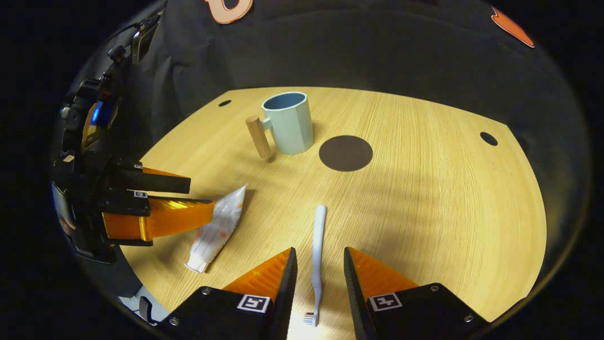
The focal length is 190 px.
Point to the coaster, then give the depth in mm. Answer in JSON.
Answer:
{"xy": [346, 153], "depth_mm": 284}

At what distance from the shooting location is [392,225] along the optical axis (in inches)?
7.36

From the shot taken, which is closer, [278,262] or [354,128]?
[278,262]

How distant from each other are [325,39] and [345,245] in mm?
501

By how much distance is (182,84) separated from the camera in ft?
1.837

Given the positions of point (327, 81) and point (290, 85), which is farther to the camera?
point (290, 85)

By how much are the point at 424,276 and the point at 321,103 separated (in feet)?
1.463

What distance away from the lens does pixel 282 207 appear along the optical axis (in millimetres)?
233

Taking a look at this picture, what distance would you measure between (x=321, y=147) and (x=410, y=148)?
0.510 ft

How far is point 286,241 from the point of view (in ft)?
0.652

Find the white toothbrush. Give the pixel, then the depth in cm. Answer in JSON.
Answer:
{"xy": [318, 258], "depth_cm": 17.4}

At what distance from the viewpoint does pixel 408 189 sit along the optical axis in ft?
0.708

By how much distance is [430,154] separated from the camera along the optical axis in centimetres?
24.8

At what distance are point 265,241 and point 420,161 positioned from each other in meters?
0.263

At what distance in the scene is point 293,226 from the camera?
21.2cm

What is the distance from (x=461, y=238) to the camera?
145 mm

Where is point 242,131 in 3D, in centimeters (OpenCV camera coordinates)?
(-13.7, -9.9, 39.3)

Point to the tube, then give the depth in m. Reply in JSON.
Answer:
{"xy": [217, 228], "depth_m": 0.204}

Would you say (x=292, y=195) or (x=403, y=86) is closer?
(x=292, y=195)

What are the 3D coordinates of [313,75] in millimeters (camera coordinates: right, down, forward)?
(30, -324, 479)

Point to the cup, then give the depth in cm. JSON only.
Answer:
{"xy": [290, 122], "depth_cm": 25.2}
